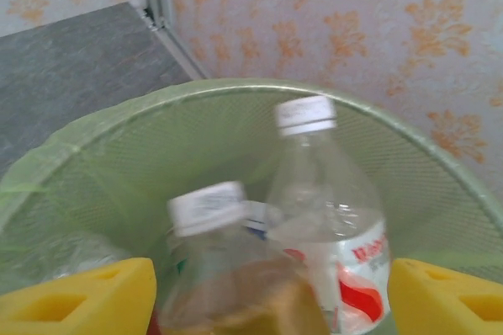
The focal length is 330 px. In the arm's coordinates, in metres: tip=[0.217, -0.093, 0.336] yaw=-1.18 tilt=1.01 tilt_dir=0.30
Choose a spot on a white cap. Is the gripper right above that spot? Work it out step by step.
White cap: pixel (209, 209)
Where the gripper would land: (233, 331)
Offset right in the picture: about -0.022 m
Offset up in the picture: about 0.036 m
Picture right, in the arm's axes = (cos(yaw), sin(yaw)) = (cos(-1.18), sin(-1.18)) = (0.381, -0.925)
Picture up, in the arm's axes = (-sin(yaw), cos(yaw)) = (0.925, 0.381)
Move = offset right * picture right + offset up * picture up = -0.022 * (0.381, -0.925) + 0.036 * (0.925, 0.381) = (0.025, 0.034) m
Goal = tip + move = (0.217, -0.093) + (0.025, 0.034) = (0.242, -0.059) m
Distance to move = sqrt(0.025^2 + 0.034^2) = 0.042 m
Lined up (within 0.02 m)? 0.042 >= 0.02, so no
